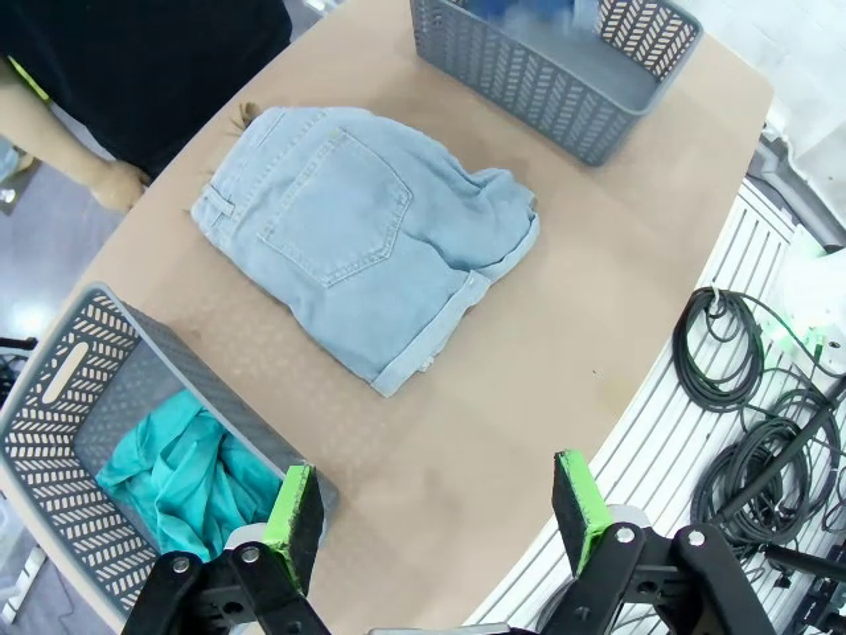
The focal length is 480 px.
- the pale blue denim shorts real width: 20.7 cm
